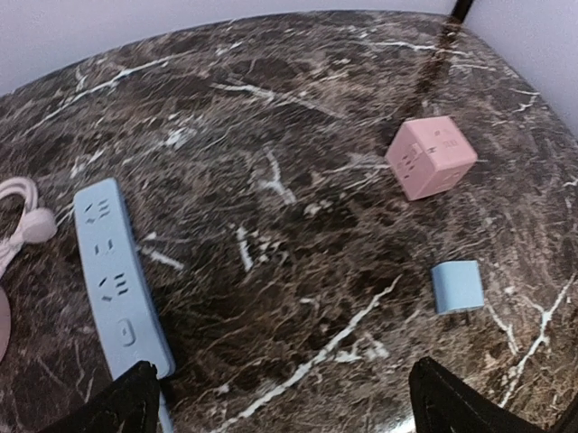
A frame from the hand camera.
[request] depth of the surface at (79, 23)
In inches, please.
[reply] Looks like 13.4 in.
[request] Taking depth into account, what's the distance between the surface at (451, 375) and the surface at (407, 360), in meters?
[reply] Around 0.169 m, point to point.
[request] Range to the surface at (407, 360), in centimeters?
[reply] Approximately 22.1 cm.
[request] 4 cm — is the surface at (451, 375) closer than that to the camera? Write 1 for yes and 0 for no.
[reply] 0
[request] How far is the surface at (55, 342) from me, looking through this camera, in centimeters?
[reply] Looks like 19.8 cm.
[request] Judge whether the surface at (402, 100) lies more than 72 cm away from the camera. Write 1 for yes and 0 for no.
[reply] 0
